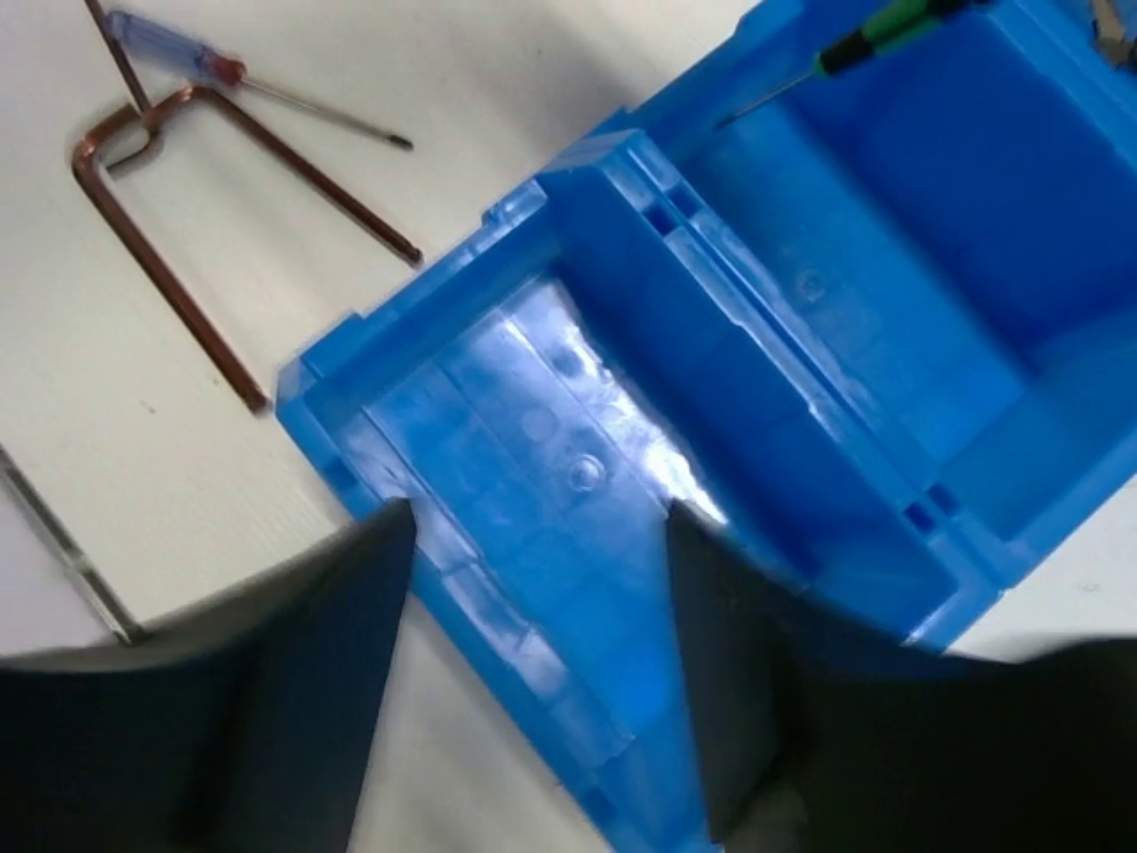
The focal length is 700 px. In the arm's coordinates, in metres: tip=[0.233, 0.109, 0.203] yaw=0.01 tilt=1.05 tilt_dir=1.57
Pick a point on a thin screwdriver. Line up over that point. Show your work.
Thin screwdriver: pixel (144, 36)
Going straight down, the gripper lands at: (551, 534)
Error right in the picture ≈ -0.216 m
Error up in the picture ≈ 0.258 m
Picture right, in the arm's axes = (cos(yaw), sin(yaw)) = (cos(0.01), sin(0.01)) = (1.000, 0.010)
Picture up, in the arm's axes = (-sin(yaw), cos(yaw)) = (-0.010, 1.000)
Move = error right × picture right + error up × picture up = -0.216 × (1.000, 0.010) + 0.258 × (-0.010, 1.000) = (-0.219, 0.256) m
Target = tip + move = (0.233, 0.109) + (-0.219, 0.256) = (0.014, 0.365) m
Distance to move = √((-0.219)² + 0.256²) = 0.337 m
Already lined up (within 0.02 m)? 0.337 ≥ 0.02, so no
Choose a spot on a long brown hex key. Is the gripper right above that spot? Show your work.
Long brown hex key: pixel (84, 160)
Going straight down, the gripper lands at: (551, 534)
Error right in the picture ≈ -0.244 m
Error up in the picture ≈ 0.190 m
Picture right, in the arm's axes = (cos(yaw), sin(yaw)) = (cos(0.01), sin(0.01)) = (1.000, 0.010)
Picture up, in the arm's axes = (-sin(yaw), cos(yaw)) = (-0.010, 1.000)
Move = error right × picture right + error up × picture up = -0.244 × (1.000, 0.010) + 0.190 × (-0.010, 1.000) = (-0.246, 0.188) m
Target = tip + move = (0.233, 0.109) + (-0.246, 0.188) = (-0.013, 0.297) m
Distance to move = √((-0.246)² + 0.188²) = 0.310 m
Lined up (within 0.02 m)? 0.310 ≥ 0.02, so no
